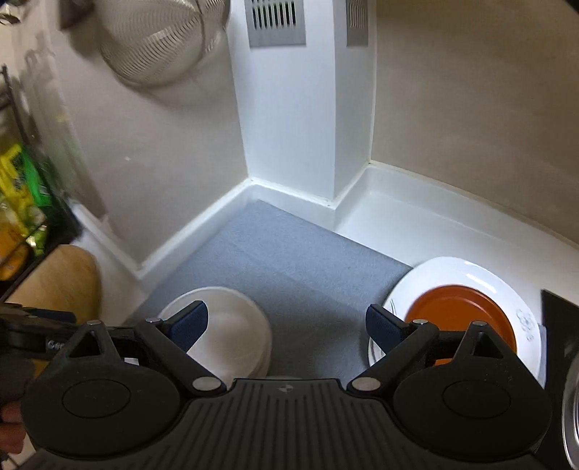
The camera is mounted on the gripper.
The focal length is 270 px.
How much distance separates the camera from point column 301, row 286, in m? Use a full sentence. Relative to the camera, point column 301, row 286 sits at a depth of 0.325 m.
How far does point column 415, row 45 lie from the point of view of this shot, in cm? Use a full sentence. In camera coordinates, point column 415, row 45 has a depth of 27.3 cm.
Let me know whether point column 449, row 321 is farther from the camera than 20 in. No
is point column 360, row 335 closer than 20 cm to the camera No
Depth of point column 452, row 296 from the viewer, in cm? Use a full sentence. The camera sees point column 452, row 296 at a depth of 27.6 cm.
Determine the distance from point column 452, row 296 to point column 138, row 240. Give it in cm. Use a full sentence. Point column 452, row 296 and point column 138, row 240 sit about 38.0 cm from each other.
